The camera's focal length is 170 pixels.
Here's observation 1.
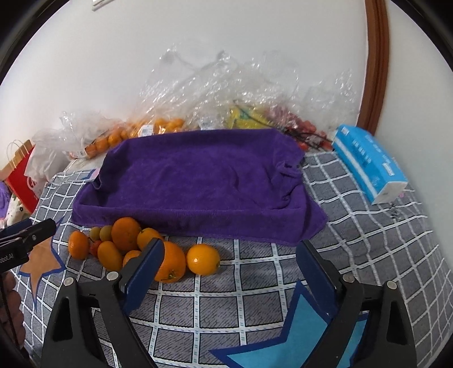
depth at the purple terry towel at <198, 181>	0.269 m
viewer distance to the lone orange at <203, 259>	0.158 m
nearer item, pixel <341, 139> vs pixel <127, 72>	pixel <341, 139>
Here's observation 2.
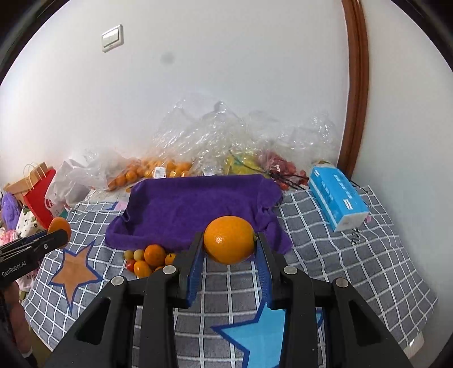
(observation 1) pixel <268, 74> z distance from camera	0.298 m
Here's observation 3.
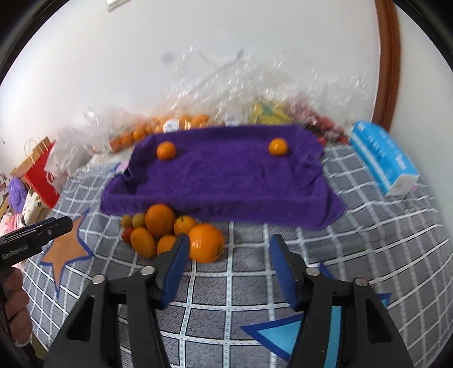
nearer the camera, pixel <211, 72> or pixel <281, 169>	pixel <281, 169>
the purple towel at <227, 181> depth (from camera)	0.275 m
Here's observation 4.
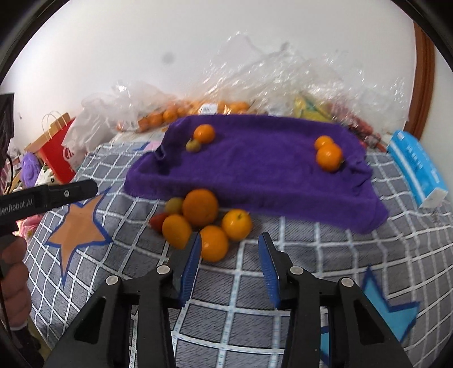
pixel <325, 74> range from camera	0.260 m
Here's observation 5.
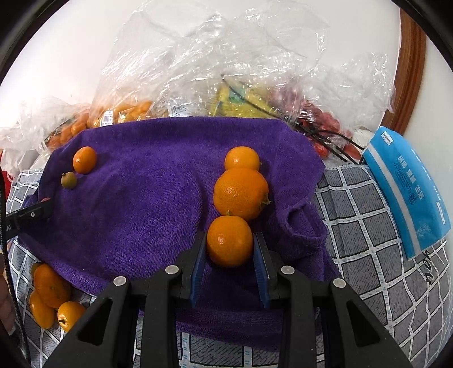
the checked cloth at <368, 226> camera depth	0.131 m
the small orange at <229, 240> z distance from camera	0.102 m
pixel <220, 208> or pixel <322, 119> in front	pixel <220, 208>
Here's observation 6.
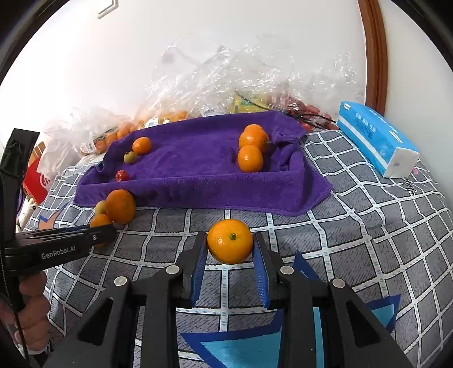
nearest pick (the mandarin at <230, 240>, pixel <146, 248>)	the mandarin at <230, 240>
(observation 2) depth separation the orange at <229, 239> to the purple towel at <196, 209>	0.297 m
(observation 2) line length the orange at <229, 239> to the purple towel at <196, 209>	0.308 m
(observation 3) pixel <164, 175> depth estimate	0.304 m
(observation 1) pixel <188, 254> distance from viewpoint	0.162 m
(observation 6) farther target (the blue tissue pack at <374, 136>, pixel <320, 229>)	the blue tissue pack at <374, 136>
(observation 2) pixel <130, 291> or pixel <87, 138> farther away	pixel <87, 138>
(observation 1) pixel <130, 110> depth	0.415 m
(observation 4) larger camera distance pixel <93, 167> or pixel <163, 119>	pixel <163, 119>
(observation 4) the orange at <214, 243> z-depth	0.161 m
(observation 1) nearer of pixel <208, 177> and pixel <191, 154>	pixel <208, 177>
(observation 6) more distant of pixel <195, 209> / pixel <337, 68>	pixel <337, 68>
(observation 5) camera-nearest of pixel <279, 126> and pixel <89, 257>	pixel <89, 257>
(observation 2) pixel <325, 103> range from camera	0.459 m
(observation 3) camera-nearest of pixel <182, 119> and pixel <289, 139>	pixel <289, 139>
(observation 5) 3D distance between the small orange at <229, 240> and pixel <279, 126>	0.144 m
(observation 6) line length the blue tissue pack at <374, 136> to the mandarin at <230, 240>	0.250 m
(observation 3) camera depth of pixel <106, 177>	0.332 m
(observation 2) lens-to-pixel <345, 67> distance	0.370 m
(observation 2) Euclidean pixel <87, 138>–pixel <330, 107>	0.913 m
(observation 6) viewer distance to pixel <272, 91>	0.299 m
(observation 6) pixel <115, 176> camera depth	0.269 m
